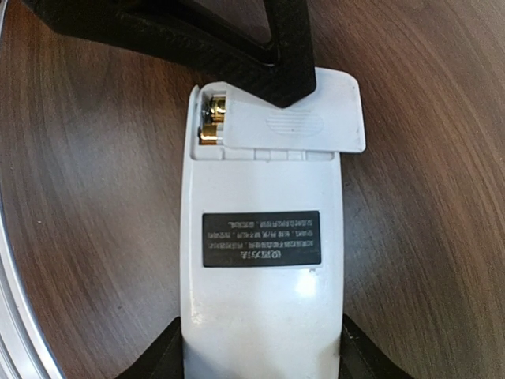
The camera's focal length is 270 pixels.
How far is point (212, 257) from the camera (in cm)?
8.0
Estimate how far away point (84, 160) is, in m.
0.104
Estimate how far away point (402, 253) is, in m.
0.099
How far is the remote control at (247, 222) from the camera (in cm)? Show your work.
Real span ≈ 5.2 cm
Opposite edges: (181, 220), (342, 227)
Span in the image = √((342 - 181)² + (227 - 220)²) = 161 px
Depth = focal length × real span / span in the image = 270 × 5.2 / 161 = 8.7 cm
